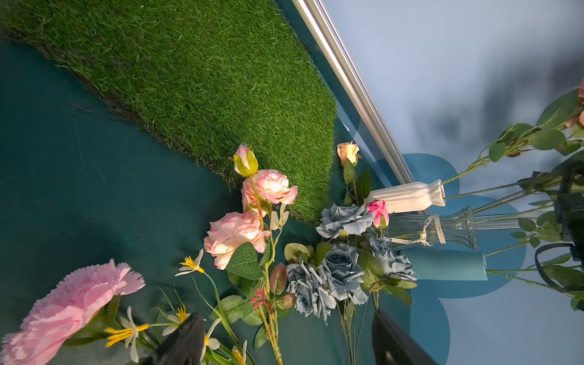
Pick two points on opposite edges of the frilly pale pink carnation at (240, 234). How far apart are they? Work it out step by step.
True size: about 6.3 cm
Endpoints: (205, 250), (260, 226)
Size in pixels = sqrt((260 - 205)^2 + (250 - 226)^2) = 60 px
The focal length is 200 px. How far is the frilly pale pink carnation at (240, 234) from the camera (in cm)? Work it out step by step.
Distance = focal length * true size / size in pixels = 200 * 6.3 / 60 = 21.0 cm
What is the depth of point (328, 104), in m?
0.430
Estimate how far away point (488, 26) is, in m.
0.317
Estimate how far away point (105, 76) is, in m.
0.181
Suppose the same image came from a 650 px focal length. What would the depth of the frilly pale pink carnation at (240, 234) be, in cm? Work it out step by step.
Distance = focal length * true size / size in pixels = 650 * 6.3 / 60 = 68.2 cm
